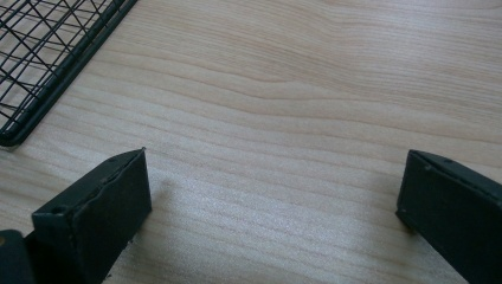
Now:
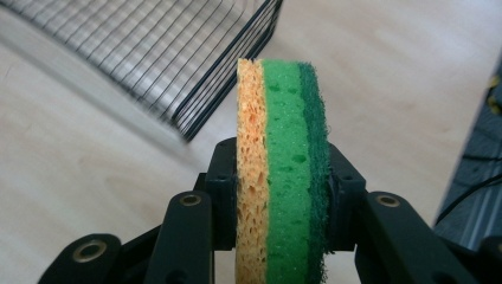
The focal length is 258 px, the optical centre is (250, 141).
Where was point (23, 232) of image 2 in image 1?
out of view
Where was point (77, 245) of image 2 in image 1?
on the gripper
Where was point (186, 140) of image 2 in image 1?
[0, 159]
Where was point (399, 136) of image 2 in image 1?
[418, 46]
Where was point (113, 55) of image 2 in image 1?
out of view
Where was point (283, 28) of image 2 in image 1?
out of view
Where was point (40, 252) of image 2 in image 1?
out of view
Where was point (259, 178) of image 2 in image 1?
moved
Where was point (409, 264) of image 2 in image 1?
on the gripper
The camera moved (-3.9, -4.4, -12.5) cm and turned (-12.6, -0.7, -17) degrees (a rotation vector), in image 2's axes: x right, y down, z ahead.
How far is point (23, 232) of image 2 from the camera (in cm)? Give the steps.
In image 1: out of view, so can't triangulate
Estimated depth ~ 20.0 cm
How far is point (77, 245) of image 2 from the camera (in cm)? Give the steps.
In image 1: it moves with the camera, so can't triangulate
Estimated depth ~ 5.8 cm
